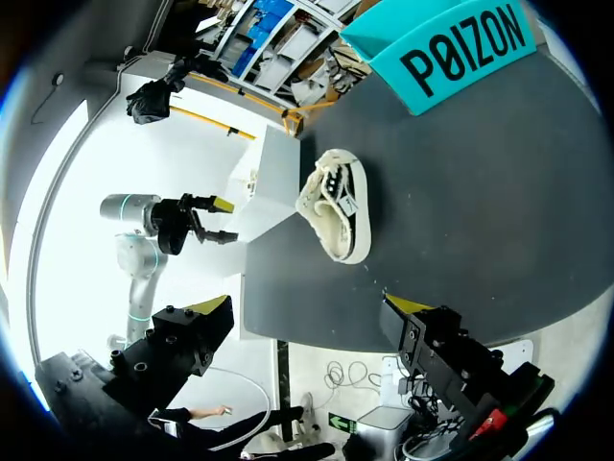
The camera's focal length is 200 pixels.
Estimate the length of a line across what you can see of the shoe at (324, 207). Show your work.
Actual size ≈ 13.5 cm
Opposite edges: (297, 210), (367, 204)
Size in pixels = √((367 - 297)² + (210 - 204)²) = 70 px
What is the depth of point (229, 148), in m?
1.82
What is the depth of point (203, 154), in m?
1.64
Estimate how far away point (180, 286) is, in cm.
123.2
